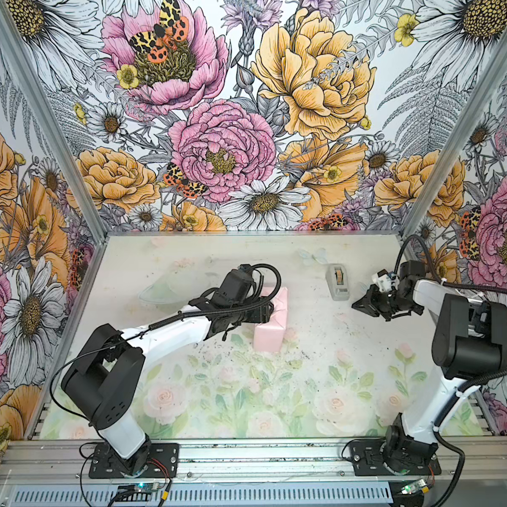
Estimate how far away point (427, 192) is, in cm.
112.1
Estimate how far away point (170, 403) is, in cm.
83.8
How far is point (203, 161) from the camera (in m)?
1.056
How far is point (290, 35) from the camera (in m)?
0.802
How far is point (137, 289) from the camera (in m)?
1.081
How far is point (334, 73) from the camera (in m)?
0.864
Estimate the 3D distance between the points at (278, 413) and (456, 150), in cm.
94.2
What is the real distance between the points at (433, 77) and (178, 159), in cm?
77.0
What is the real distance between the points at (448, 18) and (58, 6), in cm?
92.6
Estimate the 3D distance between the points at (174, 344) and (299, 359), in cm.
47.3
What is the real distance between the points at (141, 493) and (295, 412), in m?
0.404
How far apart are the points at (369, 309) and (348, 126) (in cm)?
54.8
